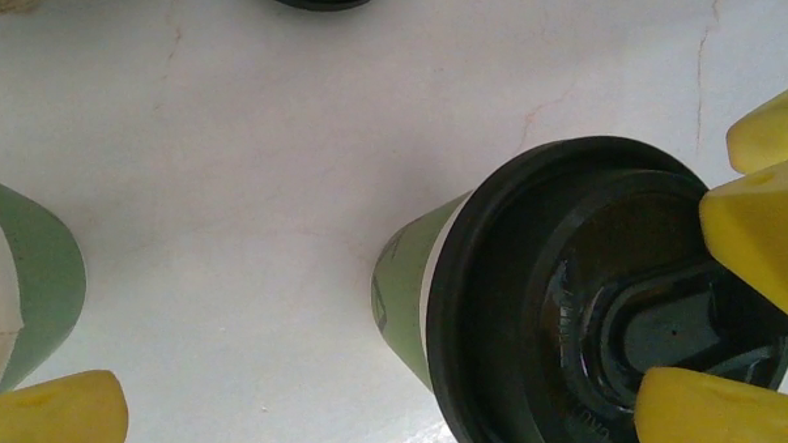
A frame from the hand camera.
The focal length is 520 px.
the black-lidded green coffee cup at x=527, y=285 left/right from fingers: right 2.9 cm
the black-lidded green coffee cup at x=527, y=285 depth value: 10.0 cm
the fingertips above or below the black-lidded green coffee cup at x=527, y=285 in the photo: below
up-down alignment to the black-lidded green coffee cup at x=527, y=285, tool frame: up 1.5 cm
